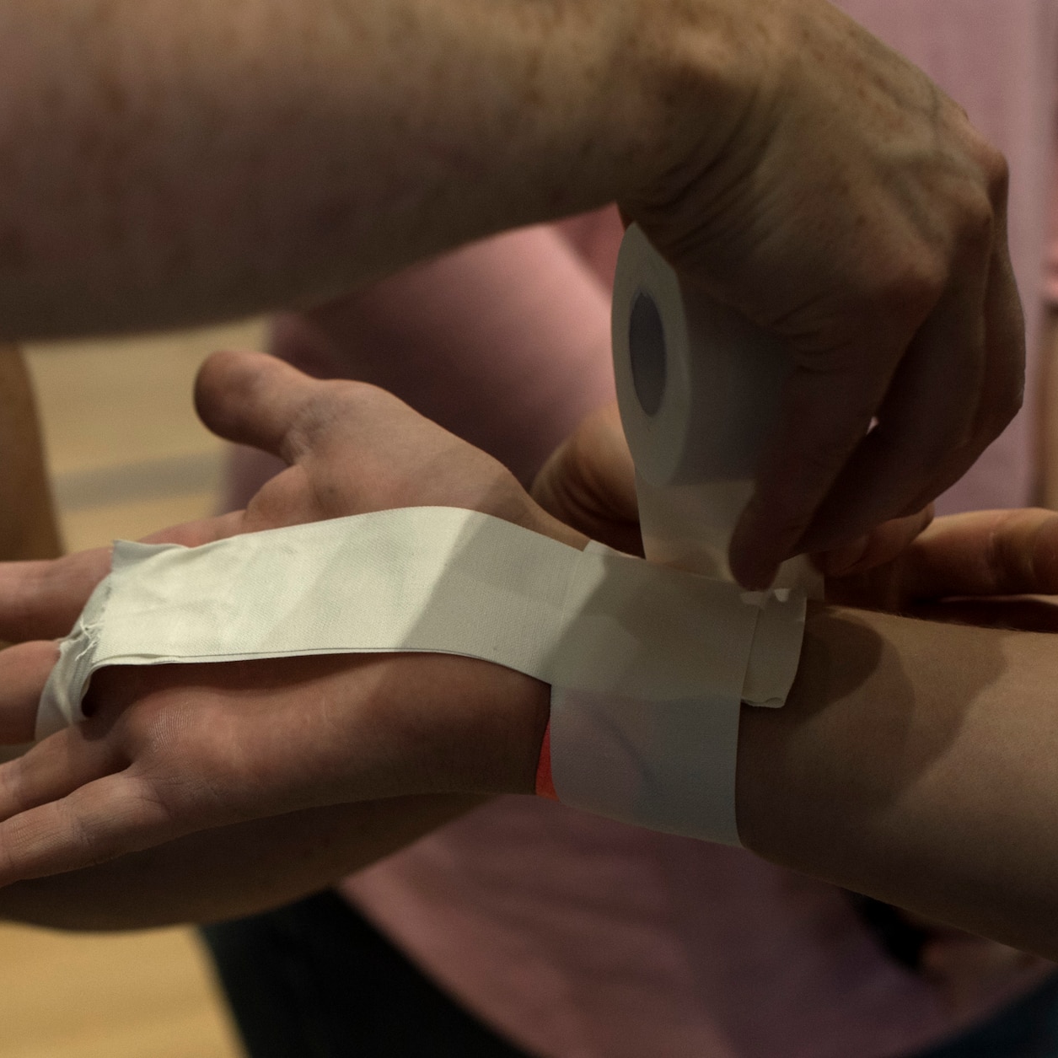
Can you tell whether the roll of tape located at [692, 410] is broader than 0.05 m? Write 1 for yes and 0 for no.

0

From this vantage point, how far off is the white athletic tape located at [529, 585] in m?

About 0.42 m.

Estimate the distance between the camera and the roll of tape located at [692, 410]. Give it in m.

About 0.37 m.

